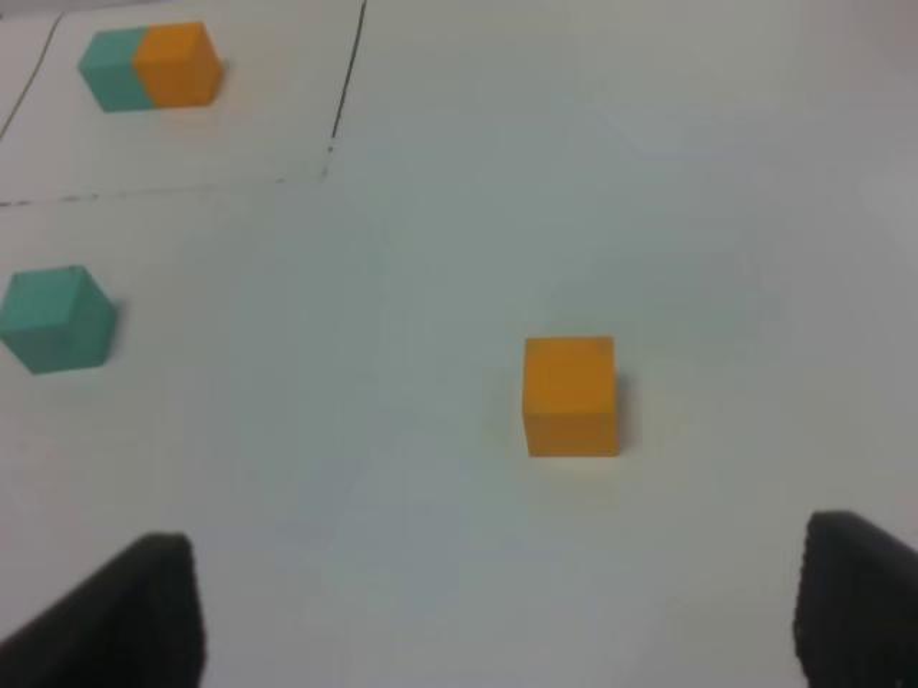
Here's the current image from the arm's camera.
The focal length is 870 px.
From this vantage point, how far off is the loose orange cube at (573,397)? I need it in cm. Leave out the unit. 38.0
Quick one: is the loose orange cube at (573,397) under 7.6 cm wide? Yes.
From this vantage point, how far off is the loose teal cube at (56,320)? I need it in cm. Leave out the unit. 44.6
